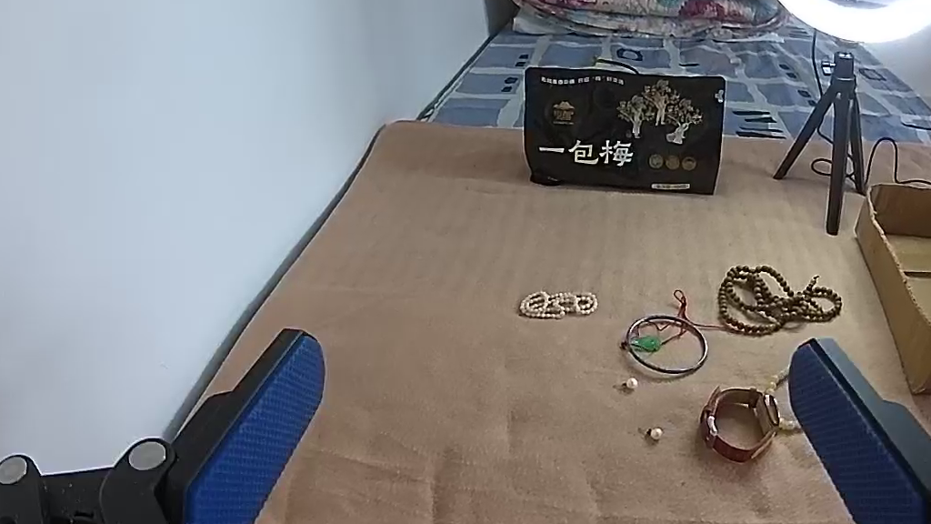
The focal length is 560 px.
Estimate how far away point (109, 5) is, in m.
0.299
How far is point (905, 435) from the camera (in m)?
0.071
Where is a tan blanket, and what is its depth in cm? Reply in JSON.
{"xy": [458, 497], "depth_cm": 33.5}
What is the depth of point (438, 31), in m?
1.022
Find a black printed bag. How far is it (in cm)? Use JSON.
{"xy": [626, 142], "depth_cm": 66.3}
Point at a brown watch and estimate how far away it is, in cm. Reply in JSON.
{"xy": [740, 419], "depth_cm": 38.1}
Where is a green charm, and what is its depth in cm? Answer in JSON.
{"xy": [644, 345], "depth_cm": 45.8}
